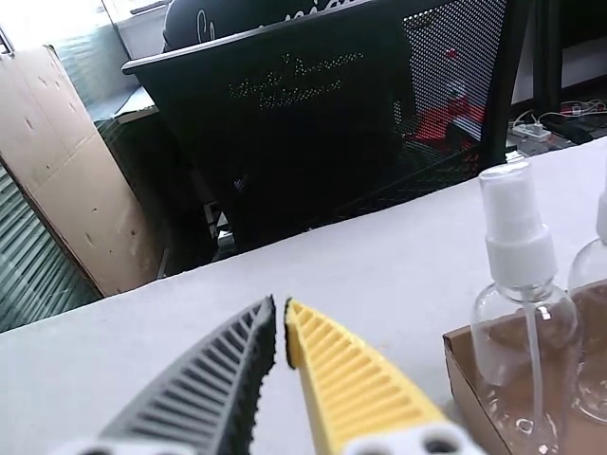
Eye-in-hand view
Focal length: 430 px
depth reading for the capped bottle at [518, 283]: 6 in.
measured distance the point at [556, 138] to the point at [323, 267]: 63 in.
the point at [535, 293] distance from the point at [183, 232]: 54 in.
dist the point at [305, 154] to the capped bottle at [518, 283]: 17 in.
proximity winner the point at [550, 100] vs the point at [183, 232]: The point at [183, 232].
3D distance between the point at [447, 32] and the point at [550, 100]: 58 in.
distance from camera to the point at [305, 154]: 23 in.
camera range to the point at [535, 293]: 6 in.
